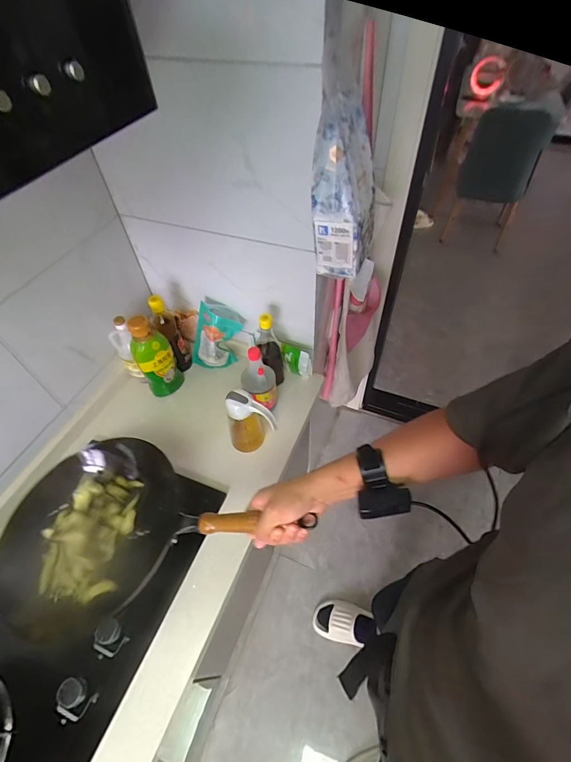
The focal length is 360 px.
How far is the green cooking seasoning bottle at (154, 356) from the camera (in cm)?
97.4
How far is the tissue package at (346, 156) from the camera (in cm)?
67.0
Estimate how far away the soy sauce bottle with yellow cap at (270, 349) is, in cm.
96.0
